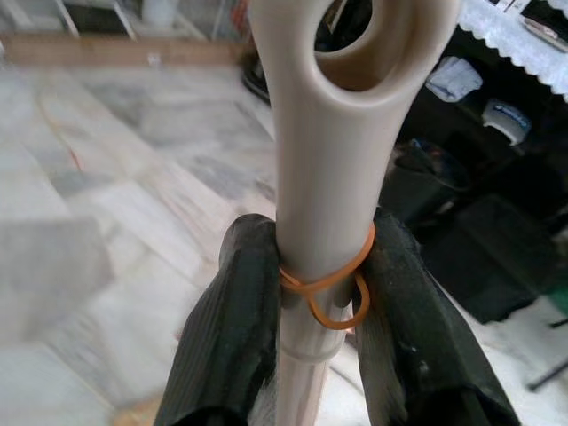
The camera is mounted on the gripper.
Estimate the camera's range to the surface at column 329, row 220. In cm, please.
approx. 7 cm
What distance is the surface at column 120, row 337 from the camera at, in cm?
approx. 78 cm
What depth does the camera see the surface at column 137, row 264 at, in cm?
approx. 89 cm
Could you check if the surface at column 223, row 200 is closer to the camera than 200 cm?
yes
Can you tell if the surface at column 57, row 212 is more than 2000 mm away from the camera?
no
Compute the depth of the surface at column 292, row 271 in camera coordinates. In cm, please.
approx. 7 cm
